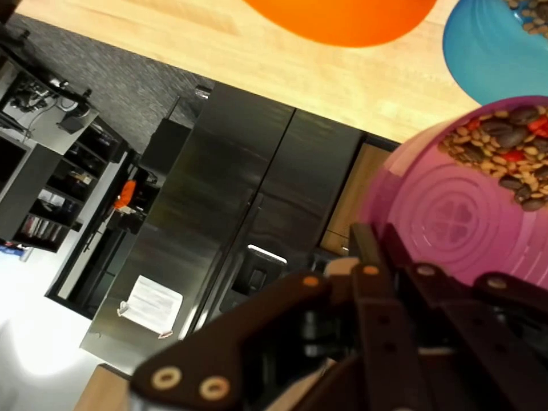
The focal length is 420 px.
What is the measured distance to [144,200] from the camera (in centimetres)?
713.7

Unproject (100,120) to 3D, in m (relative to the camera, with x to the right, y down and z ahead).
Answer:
(-2.333, -1.153, 5.802)

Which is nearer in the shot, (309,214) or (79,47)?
(309,214)

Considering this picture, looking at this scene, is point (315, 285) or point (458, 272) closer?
point (315, 285)

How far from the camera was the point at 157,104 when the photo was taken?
413.4 cm

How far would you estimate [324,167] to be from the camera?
233.7cm

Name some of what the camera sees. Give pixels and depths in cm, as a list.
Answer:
- orange bowl (345,23): 22.8 cm
- blue bowl (504,74): 22.2 cm
- translucent pink bowl (447,222): 20.3 cm

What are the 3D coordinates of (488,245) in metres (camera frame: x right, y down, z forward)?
(0.108, 0.020, 0.205)

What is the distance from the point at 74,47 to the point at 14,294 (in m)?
3.524

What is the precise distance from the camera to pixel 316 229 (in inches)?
89.20

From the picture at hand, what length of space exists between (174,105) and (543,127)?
390.5 centimetres

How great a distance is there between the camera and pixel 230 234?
7.427 feet

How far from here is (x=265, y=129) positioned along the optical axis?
2420mm

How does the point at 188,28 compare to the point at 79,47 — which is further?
the point at 79,47

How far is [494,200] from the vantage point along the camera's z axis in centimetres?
19.8

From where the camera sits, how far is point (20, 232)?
5275mm

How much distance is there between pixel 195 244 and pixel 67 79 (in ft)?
11.032

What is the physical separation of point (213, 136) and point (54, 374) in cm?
444.2
